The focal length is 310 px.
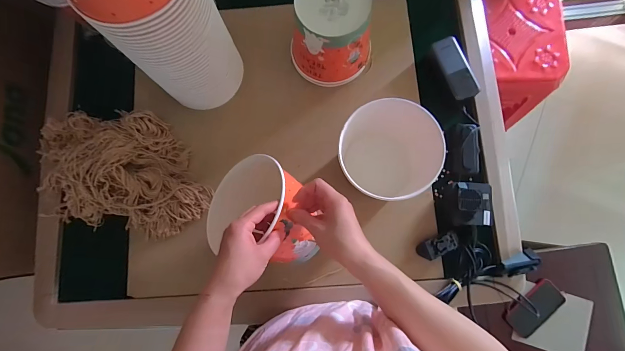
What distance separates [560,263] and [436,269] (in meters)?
0.595

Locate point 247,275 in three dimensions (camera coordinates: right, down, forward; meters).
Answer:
(-0.074, 0.113, 0.348)

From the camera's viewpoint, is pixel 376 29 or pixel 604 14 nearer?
pixel 376 29

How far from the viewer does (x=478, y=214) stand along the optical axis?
55.3cm

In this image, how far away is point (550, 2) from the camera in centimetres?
87.2

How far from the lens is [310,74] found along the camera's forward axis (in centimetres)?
62.1

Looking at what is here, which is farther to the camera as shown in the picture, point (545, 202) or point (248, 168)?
point (545, 202)

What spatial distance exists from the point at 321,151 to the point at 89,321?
58.3cm

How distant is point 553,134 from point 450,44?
1.066 meters

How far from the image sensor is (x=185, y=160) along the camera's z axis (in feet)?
2.027

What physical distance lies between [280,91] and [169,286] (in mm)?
455

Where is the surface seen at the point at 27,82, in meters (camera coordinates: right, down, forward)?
(-0.670, -0.218, 0.724)

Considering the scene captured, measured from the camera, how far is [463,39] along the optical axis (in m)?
0.655

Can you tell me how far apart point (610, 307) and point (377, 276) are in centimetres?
89.7

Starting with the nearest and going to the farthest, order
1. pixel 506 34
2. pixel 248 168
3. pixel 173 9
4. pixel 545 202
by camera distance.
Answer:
pixel 173 9, pixel 248 168, pixel 506 34, pixel 545 202

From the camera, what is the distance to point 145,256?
23.54 inches

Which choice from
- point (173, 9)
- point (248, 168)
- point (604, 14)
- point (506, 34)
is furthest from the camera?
point (604, 14)

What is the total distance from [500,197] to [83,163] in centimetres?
77.4

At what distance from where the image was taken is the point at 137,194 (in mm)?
561

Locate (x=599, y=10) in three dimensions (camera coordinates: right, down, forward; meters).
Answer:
(1.531, -0.882, 1.640)

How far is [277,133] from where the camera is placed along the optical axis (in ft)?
2.054

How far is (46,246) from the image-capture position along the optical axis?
1.958 ft
